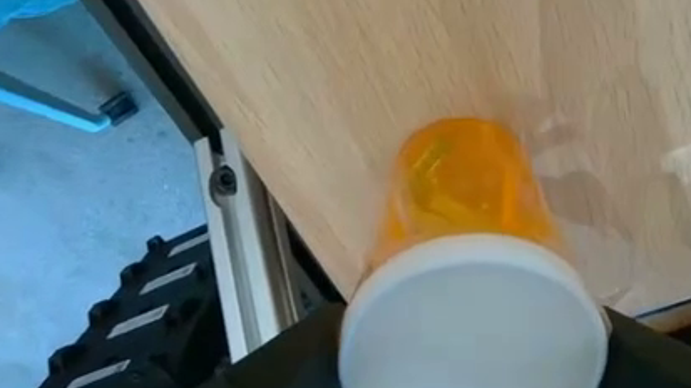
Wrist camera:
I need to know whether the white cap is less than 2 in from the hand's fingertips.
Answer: Yes
